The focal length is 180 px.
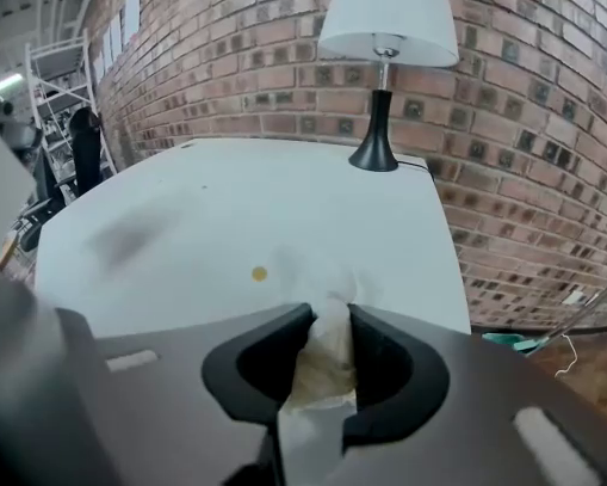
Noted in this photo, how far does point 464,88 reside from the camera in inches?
7.58

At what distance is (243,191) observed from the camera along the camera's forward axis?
25.1cm

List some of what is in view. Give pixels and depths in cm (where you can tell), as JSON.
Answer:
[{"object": "tabletop", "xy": [243, 213], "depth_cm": 21.2}, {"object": "brick wall", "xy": [518, 93]}, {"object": "white-shaded lamp", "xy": [383, 22]}, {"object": "crumpled white tissue", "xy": [324, 363], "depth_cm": 9.2}]

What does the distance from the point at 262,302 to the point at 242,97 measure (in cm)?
57.4

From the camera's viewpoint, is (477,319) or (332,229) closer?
(332,229)

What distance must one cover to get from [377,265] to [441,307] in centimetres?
6.1

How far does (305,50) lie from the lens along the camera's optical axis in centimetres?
27.9

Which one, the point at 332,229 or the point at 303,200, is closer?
the point at 332,229

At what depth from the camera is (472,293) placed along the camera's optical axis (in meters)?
0.502

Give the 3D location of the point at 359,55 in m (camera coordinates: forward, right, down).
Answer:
(0.205, 0.088, -0.327)

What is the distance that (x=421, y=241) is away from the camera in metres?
0.158

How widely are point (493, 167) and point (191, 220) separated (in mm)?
596

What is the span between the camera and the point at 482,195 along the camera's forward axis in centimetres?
30.9

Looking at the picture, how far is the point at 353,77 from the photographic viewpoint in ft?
0.930

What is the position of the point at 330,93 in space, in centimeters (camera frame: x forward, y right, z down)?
(33.0, 5.5, -34.5)

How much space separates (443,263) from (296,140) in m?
0.465

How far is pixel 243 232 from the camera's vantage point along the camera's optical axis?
0.617 ft
